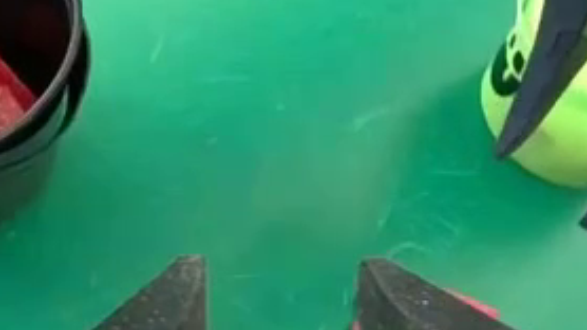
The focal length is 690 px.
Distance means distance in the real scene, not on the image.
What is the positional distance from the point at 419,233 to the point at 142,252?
0.534 feet

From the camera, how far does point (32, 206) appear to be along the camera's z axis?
0.36 metres

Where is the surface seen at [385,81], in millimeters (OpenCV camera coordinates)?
(58, -54, 457)

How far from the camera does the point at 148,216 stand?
37.7cm

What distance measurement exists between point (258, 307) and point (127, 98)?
0.15 m

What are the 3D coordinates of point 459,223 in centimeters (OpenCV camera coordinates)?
(9.8, 3.5, 42.4)

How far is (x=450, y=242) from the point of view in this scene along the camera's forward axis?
416 mm

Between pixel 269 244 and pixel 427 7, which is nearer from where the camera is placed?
pixel 269 244

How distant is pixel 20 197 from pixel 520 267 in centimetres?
29.0

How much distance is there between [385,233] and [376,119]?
77mm

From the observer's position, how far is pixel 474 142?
17.82 inches

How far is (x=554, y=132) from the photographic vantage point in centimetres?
41.0

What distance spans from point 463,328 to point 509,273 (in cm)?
35.4

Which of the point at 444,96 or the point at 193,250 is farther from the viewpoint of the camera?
the point at 444,96

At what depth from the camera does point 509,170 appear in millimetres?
449

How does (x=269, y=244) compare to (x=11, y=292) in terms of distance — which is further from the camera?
(x=269, y=244)

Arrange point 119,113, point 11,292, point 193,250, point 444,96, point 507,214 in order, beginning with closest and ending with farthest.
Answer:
point 11,292 → point 193,250 → point 119,113 → point 507,214 → point 444,96

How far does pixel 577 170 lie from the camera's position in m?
0.43

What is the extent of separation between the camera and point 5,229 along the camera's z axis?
35.3 centimetres

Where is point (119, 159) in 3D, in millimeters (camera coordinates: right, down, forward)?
(-101, -3, 388)

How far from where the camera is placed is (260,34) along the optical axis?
45.0 centimetres

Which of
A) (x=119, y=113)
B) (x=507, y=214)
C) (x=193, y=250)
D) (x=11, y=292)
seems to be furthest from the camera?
(x=507, y=214)

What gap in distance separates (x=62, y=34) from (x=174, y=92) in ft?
0.34
